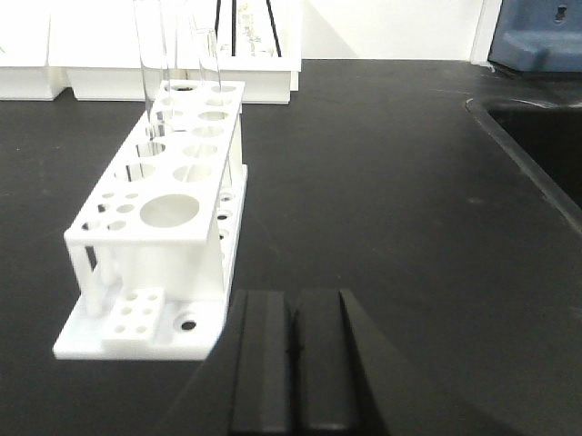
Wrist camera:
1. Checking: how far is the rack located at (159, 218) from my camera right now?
25.1 centimetres
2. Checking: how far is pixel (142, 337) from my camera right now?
27.1 centimetres
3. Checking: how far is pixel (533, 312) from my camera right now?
31.4 centimetres
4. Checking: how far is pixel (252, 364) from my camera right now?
8.3 centimetres
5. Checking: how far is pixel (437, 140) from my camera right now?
54.0 centimetres
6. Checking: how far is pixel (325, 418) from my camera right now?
7.5 centimetres
